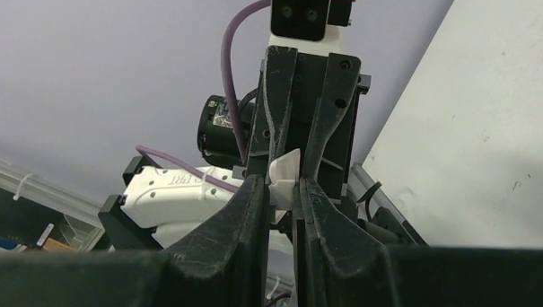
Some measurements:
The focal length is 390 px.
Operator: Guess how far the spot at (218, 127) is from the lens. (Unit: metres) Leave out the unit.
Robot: 0.345
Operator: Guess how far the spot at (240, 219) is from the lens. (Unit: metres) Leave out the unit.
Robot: 0.099
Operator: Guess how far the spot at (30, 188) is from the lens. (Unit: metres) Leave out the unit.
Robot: 0.721
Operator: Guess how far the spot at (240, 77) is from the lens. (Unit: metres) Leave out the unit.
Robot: 0.705
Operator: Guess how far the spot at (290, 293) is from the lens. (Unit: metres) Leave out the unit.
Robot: 0.749
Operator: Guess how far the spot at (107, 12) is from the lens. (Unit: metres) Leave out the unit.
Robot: 0.666
